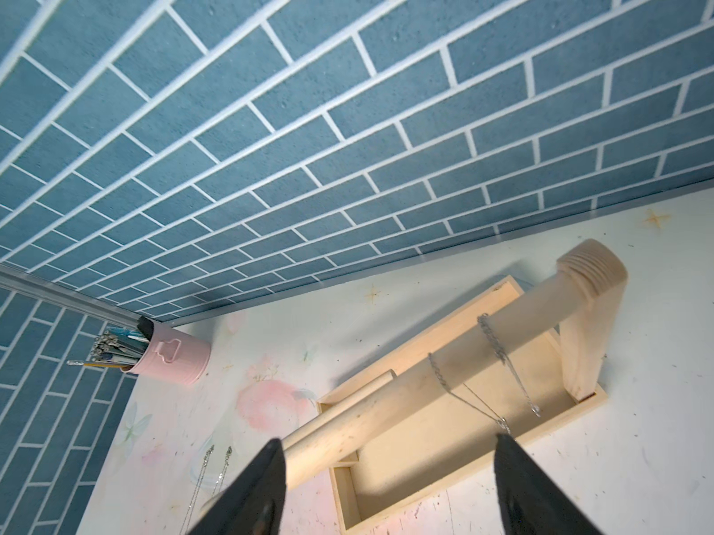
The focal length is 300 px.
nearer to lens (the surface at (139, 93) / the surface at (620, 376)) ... surface at (620, 376)
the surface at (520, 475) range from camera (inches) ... 2.8
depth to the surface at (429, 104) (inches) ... 11.9
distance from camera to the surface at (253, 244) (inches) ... 20.9
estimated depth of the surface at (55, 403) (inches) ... 27.2
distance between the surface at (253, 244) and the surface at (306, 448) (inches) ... 16.4
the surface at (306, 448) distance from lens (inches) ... 6.4
